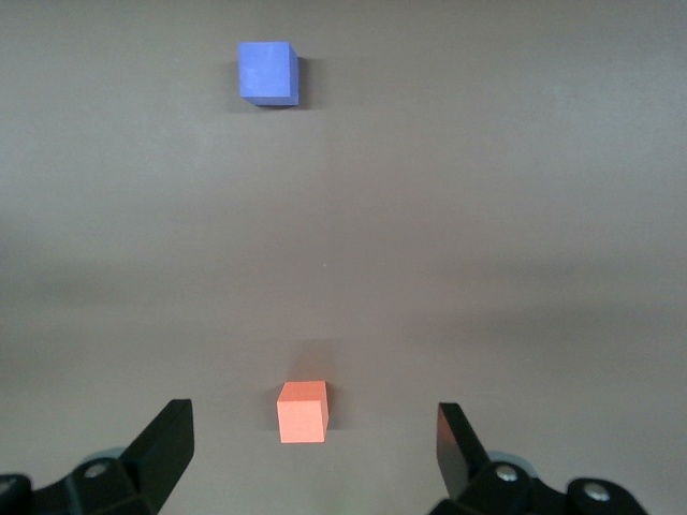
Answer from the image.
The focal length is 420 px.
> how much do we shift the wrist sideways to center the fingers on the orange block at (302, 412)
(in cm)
Approximately 4.6 centimeters to the left.
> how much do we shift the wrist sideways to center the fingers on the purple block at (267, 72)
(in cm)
Approximately 7.7 centimeters to the left.
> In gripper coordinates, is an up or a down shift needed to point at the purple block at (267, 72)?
The gripper should go up.
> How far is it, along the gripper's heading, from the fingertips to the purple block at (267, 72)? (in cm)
Roughly 34.6 centimeters ahead of the tips.
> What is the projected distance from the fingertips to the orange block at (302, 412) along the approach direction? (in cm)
Estimated 38.3 centimeters.
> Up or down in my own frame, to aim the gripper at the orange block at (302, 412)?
Move the gripper down.
